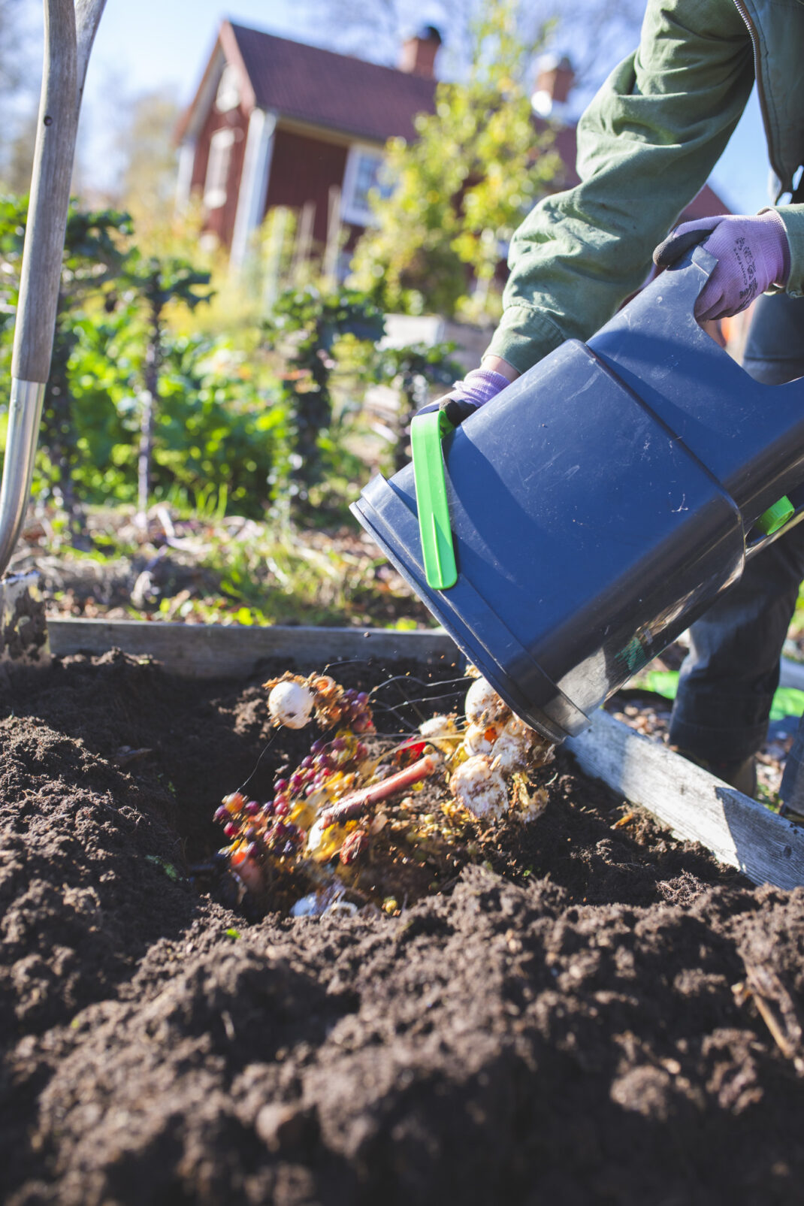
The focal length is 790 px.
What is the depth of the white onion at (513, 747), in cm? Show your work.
Opposite edges: (507, 726), (507, 772)
Physical span ≈ 9.3 cm
Span in the image = 772 − 726 = 46 px
Distance = focal length × physical span / span in the image = 790 × 9.3 / 46 = 159.7 cm
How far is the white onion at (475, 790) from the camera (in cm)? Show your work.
Opposite edges: (460, 763), (503, 814)
Physical span ≈ 12.6 cm
Span in the image = √((503 − 460)² + (814 − 763)²) = 67 px
Distance = focal length × physical span / span in the image = 790 × 12.6 / 67 = 148.6 cm
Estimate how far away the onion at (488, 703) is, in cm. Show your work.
Opposite edges: (485, 678), (485, 725)
Physical span ≈ 9.5 cm
Span in the image = 725 − 678 = 47 px
Distance = focal length × physical span / span in the image = 790 × 9.5 / 47 = 159.7 cm
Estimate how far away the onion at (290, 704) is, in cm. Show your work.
Opposite edges: (292, 681), (292, 728)
Physical span ≈ 10.3 cm
Span in the image = 728 − 681 = 47 px
Distance = focal length × physical span / span in the image = 790 × 10.3 / 47 = 173.1 cm
